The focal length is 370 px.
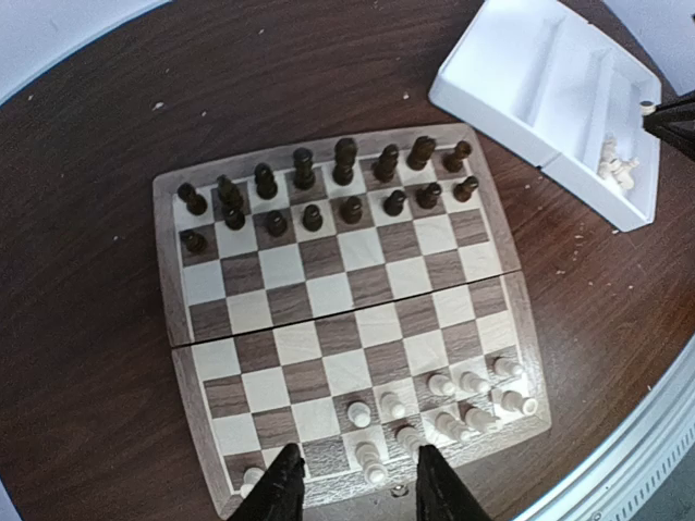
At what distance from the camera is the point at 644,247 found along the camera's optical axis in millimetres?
334

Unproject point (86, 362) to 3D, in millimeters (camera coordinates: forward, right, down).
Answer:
(264, -235, 89)

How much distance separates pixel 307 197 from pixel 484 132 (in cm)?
19.3

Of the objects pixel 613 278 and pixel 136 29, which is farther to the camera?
pixel 136 29

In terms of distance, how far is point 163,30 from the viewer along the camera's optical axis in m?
0.343

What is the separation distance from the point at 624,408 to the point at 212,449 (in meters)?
0.402

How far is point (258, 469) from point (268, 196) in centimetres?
20.7

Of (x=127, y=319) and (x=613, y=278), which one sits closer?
(x=127, y=319)

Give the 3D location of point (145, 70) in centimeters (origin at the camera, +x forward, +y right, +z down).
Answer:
(32.9, -22.5, -21.2)

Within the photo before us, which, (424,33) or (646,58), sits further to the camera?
(646,58)

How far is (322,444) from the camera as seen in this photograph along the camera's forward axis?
246 mm

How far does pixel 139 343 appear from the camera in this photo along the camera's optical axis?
0.896 feet

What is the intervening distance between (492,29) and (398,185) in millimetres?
280

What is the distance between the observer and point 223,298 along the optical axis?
26.2 cm

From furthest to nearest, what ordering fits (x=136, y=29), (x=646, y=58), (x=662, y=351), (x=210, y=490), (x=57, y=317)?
1. (x=646, y=58)
2. (x=136, y=29)
3. (x=662, y=351)
4. (x=57, y=317)
5. (x=210, y=490)

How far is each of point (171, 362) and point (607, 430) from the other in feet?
1.396

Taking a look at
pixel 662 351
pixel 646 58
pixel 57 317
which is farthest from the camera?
pixel 646 58

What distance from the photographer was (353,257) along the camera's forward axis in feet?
0.907

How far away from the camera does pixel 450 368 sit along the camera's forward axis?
265mm

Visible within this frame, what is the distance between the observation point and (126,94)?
32.1 cm

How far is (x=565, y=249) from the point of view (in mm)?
322

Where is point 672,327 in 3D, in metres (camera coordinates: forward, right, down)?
(0.317, 0.392, 0.078)

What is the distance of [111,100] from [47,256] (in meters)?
0.177
